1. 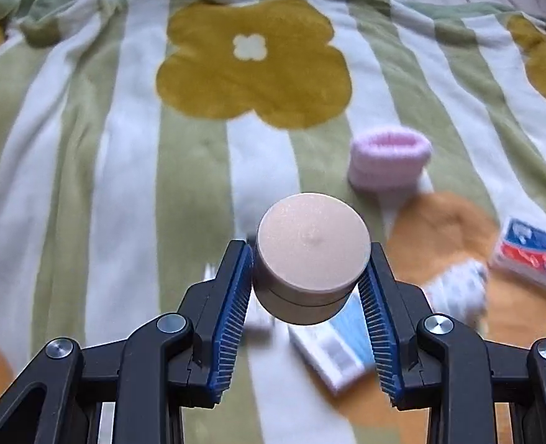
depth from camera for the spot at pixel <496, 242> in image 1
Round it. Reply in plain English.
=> The range from the camera to the spot at pixel <496, 242> in image 1 is 32 cm.
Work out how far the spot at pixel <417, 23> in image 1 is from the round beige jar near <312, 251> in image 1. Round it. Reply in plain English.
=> The distance from the spot at pixel <417, 23> in image 1 to the round beige jar near <312, 251> in image 1 is 47 cm.
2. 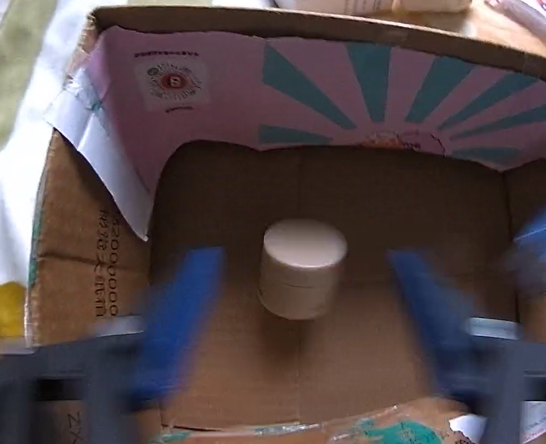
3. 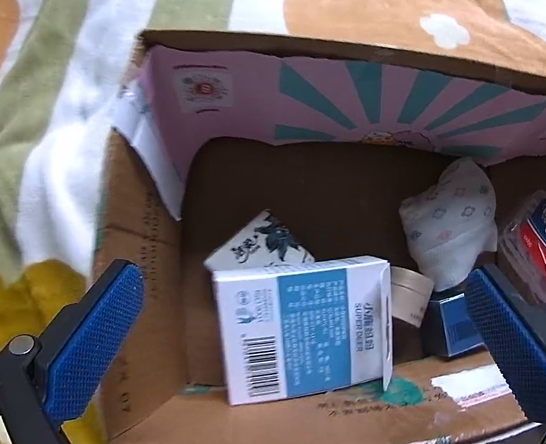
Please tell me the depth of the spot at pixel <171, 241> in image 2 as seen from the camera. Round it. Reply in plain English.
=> From where the picture was taken, the spot at pixel <171, 241> in image 2 is about 18 cm away.
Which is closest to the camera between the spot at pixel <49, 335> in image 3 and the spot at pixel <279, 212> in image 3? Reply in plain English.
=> The spot at pixel <49, 335> in image 3 and the spot at pixel <279, 212> in image 3 differ in depth, and the closer of them is the spot at pixel <49, 335> in image 3.
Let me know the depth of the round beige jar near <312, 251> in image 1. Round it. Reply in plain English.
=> The round beige jar near <312, 251> in image 1 lies at roughly 11 cm from the camera.
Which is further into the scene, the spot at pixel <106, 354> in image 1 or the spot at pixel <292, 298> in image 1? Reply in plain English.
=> Depth comparison of the spot at pixel <106, 354> in image 1 and the spot at pixel <292, 298> in image 1: the farther is the spot at pixel <292, 298> in image 1.
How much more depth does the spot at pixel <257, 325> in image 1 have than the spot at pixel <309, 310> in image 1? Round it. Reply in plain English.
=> With the spot at pixel <309, 310> in image 1 set to zero depth, the spot at pixel <257, 325> in image 1 sits at 19 cm.
